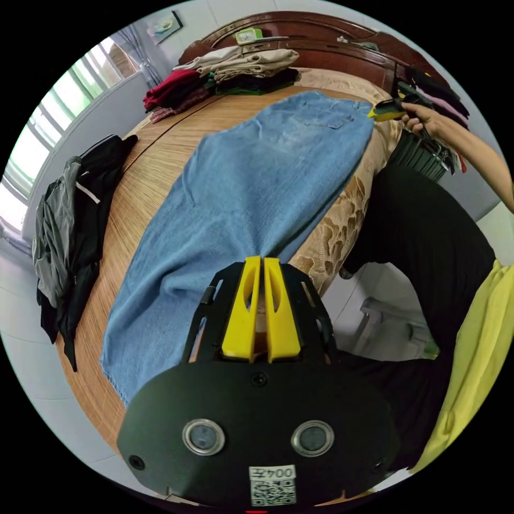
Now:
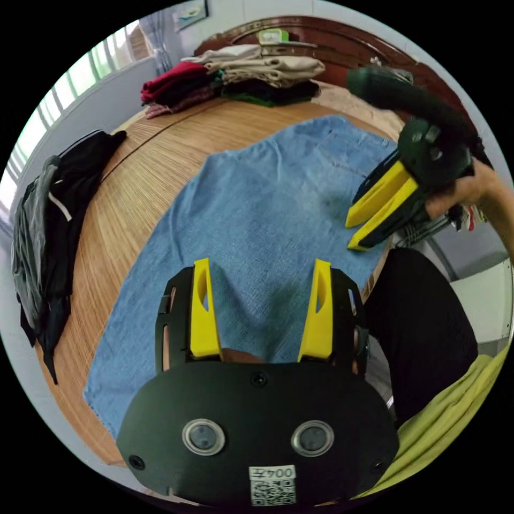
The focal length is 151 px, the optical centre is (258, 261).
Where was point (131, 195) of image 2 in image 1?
[158, 168]
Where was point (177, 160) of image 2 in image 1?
[193, 139]
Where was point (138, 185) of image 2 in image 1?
[163, 161]
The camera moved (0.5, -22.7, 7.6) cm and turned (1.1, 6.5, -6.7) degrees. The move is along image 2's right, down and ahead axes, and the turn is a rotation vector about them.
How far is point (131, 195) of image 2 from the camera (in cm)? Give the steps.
In image 1: (158, 168)
Lens distortion: too large to triangulate
Depth by eye ≈ 41.0 cm
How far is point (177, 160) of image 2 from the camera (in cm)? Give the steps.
In image 1: (193, 139)
Lens distortion: too large to triangulate
Depth by eye ≈ 44.6 cm
